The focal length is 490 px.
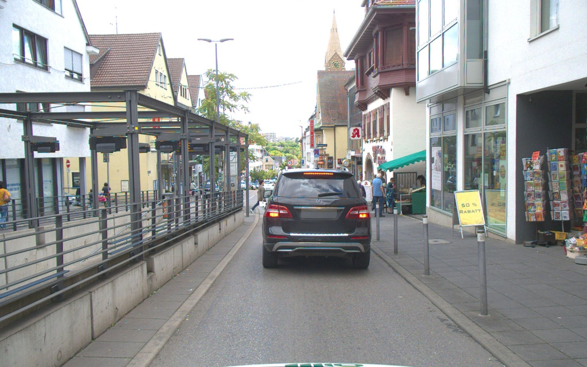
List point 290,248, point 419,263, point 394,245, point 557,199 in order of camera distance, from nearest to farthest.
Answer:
1. point 290,248
2. point 419,263
3. point 557,199
4. point 394,245

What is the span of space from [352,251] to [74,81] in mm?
23030

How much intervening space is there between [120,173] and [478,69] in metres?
33.6

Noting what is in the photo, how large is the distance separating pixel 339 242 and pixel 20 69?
62.3ft

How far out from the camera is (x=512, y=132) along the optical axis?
10.9 metres

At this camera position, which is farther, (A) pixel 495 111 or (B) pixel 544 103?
(A) pixel 495 111

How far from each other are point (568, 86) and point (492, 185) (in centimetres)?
304

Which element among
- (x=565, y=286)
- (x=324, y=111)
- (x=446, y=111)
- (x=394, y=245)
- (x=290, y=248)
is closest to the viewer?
(x=565, y=286)

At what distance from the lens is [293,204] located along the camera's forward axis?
315 inches

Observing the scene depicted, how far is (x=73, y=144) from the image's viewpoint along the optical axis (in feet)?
85.2

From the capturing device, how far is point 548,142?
34.9ft

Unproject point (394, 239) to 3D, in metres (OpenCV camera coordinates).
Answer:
(2.49, 1.44, 12.78)

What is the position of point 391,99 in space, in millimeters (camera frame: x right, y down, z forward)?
(4454, -3702, 23706)

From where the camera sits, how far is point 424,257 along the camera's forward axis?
966 centimetres

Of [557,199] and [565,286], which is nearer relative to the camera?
[565,286]

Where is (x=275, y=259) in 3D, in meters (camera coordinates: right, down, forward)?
(-0.37, 1.25, 8.21)

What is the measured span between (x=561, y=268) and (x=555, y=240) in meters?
3.01

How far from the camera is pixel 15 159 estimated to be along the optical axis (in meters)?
20.5

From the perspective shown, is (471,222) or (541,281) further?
(471,222)

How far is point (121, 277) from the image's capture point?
5312 mm

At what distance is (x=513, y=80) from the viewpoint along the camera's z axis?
10.8 metres

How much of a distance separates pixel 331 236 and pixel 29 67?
19624 mm

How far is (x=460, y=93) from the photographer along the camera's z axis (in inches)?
555
